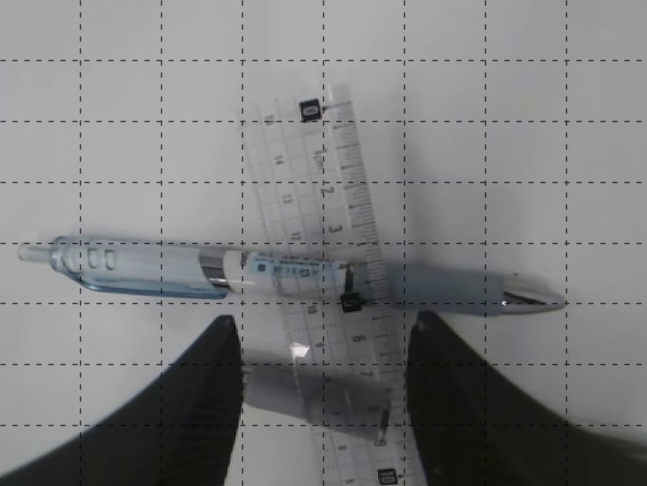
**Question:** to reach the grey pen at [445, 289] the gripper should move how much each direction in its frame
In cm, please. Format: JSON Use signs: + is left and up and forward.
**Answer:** {"left_cm": -3.2, "up_cm": 0.5, "forward_cm": 0.9}

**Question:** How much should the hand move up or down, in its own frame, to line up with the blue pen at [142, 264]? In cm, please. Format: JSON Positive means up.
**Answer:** {"up_cm": 0.7}

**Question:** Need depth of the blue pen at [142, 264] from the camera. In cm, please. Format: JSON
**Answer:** {"value_cm": 13.7}

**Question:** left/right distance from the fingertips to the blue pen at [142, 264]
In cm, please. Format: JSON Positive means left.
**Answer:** {"left_cm": 4.9}

